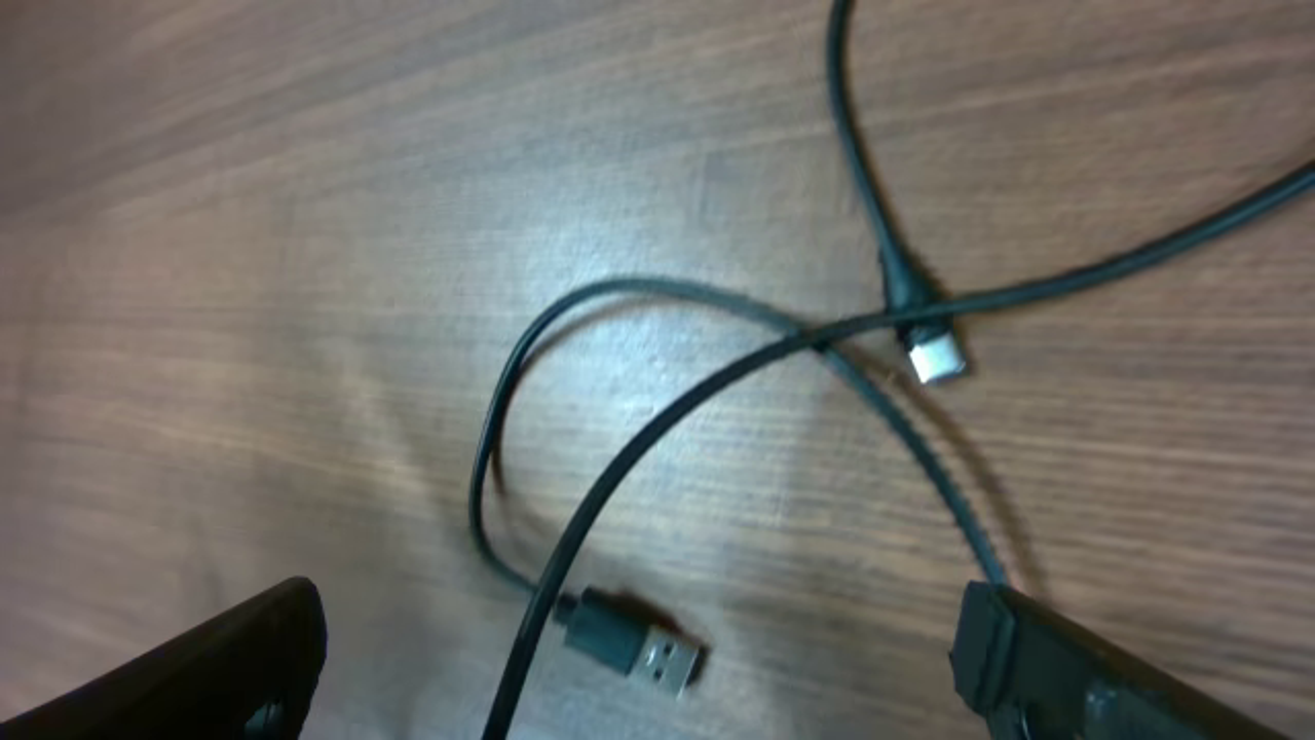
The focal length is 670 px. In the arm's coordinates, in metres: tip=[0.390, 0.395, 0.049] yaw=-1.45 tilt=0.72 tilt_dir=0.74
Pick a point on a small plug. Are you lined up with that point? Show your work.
Small plug: pixel (627, 638)
Spot straight below the gripper: (771, 562)
Error right in the image ≈ -0.030 m
Error up in the image ≈ -0.018 m
Image right, in the arm's axes = (cos(yaw), sin(yaw)) = (cos(-1.45), sin(-1.45)) = (0.121, -0.993)
Image up, in the arm's axes = (-sin(yaw), cos(yaw)) = (0.993, 0.121)
Move = error right * image right + error up * image up = -0.030 * (0.121, -0.993) + (-0.018) * (0.993, 0.121) = (-0.022, 0.028) m
Target = tip + move = (0.390, 0.395) + (-0.022, 0.028) = (0.368, 0.423) m
Length of the move = sqrt((-0.022)^2 + 0.028^2) = 0.036 m
Lined up (within 0.02 m)? 0.036 >= 0.02, so no
